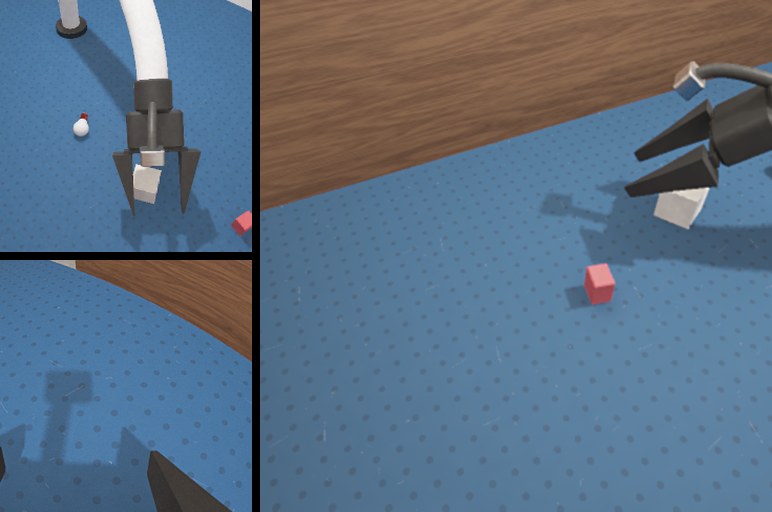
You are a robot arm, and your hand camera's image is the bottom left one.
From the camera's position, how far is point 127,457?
17.1cm

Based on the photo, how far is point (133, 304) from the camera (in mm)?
297

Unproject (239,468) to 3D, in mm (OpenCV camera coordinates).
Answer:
(104, 74, 170)

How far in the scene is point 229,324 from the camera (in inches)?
18.83

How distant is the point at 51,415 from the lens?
187mm

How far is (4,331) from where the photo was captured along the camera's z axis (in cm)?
24.8

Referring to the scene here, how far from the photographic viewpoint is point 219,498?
15.4cm

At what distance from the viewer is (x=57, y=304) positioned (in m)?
0.287

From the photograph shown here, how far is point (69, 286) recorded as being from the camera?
32.0 cm

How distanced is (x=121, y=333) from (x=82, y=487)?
177mm

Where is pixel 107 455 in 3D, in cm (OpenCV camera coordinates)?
(-1.5, 5.7, 17.1)

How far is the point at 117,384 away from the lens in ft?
0.698

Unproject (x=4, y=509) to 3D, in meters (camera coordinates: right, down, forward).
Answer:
(-0.092, 0.098, 0.133)
